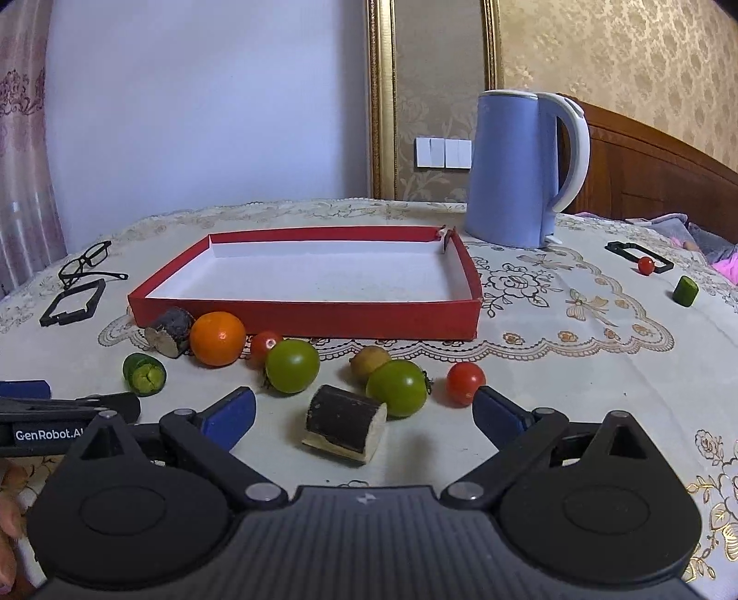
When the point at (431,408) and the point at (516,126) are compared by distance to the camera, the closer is the point at (431,408).
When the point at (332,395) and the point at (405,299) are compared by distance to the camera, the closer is the point at (332,395).
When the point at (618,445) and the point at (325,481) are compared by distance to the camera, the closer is the point at (618,445).
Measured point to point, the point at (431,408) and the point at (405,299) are 5.4 in apart.
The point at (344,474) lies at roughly 6.3 in from the camera.
